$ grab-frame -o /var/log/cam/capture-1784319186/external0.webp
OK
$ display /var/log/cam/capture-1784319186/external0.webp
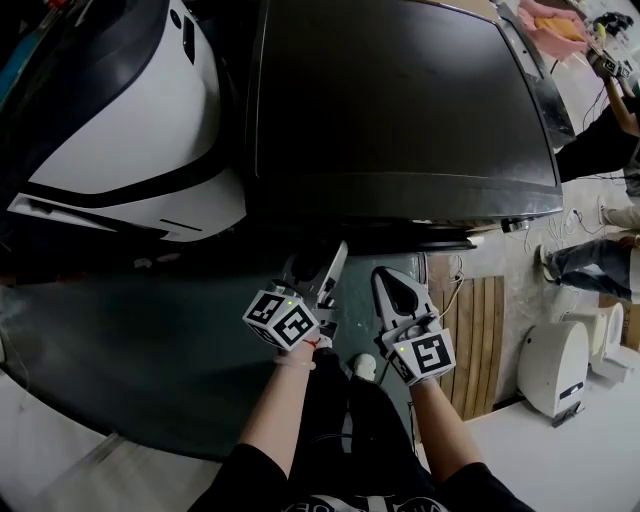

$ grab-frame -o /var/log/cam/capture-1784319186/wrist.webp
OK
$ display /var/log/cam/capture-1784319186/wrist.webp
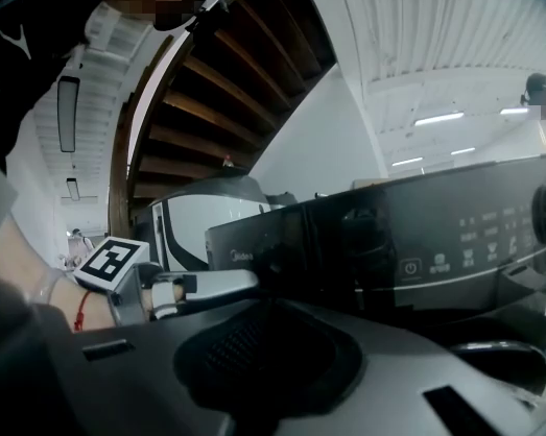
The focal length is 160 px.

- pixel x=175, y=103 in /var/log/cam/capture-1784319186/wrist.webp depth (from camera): 86.3 cm
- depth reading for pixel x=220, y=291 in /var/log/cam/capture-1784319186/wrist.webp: 13.8 cm
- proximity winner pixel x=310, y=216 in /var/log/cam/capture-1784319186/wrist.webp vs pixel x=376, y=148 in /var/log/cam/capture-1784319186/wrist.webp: pixel x=310, y=216 in /var/log/cam/capture-1784319186/wrist.webp
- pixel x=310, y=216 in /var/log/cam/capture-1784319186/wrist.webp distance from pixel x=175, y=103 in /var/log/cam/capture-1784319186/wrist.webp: 128.8 cm
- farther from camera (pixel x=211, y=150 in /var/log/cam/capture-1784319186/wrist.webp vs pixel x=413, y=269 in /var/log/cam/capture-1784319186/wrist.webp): pixel x=211, y=150 in /var/log/cam/capture-1784319186/wrist.webp
